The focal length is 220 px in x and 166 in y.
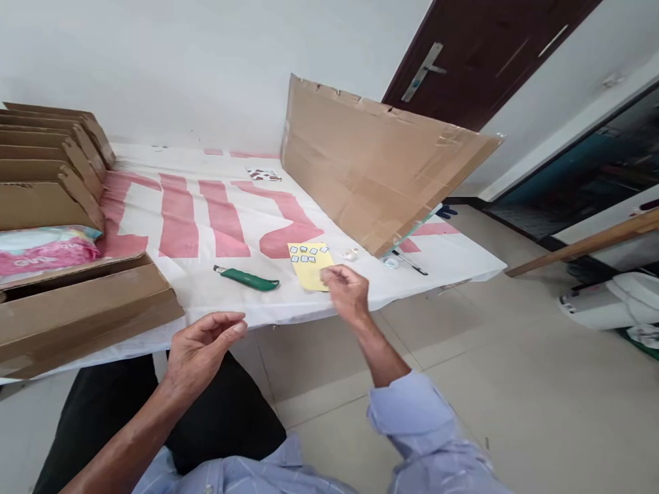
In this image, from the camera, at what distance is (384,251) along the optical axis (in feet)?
2.171

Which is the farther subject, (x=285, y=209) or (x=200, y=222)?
(x=285, y=209)

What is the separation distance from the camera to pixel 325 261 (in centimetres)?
60.8

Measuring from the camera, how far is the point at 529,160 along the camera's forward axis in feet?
7.399

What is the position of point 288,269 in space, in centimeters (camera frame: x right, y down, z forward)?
(-10.5, 7.6, 53.5)

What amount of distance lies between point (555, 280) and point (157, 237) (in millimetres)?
2584

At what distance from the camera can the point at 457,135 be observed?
422mm

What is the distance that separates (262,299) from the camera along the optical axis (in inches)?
17.93

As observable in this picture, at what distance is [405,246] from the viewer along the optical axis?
0.780 meters

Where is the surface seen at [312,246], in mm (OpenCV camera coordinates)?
(-51, -1, 637)

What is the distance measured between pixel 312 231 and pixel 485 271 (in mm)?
614

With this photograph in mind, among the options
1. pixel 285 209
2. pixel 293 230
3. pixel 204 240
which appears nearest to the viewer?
pixel 204 240

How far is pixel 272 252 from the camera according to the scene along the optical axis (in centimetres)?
57.5

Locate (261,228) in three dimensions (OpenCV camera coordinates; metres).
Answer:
(-0.205, -0.073, 0.631)

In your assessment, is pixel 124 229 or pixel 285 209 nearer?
pixel 124 229

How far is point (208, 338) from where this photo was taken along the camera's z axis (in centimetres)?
27.6

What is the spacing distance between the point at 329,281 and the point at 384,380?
0.693ft

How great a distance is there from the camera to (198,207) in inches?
24.85

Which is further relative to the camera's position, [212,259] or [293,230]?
[293,230]

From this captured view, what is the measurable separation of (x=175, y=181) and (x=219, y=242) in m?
0.419

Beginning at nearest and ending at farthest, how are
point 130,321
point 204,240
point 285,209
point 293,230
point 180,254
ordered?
point 130,321 → point 180,254 → point 204,240 → point 293,230 → point 285,209

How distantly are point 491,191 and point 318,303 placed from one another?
2.762 metres

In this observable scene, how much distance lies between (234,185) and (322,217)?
14.93 inches
